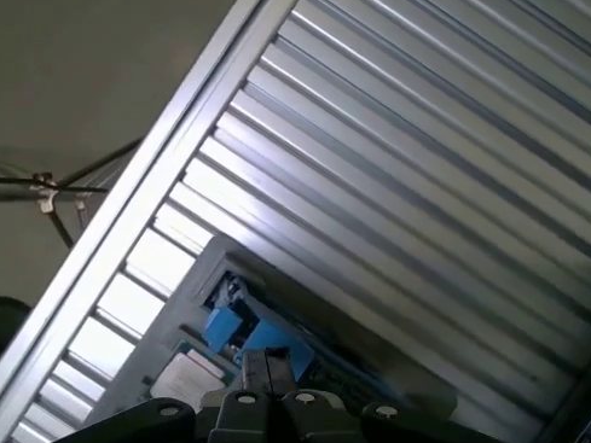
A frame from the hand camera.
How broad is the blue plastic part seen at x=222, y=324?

I'd put it at 12 mm.

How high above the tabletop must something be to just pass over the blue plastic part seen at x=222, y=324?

Its top is 154 mm up.

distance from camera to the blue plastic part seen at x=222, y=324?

Around 197 mm.

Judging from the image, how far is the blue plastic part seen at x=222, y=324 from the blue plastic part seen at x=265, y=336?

Looks like 18 mm.

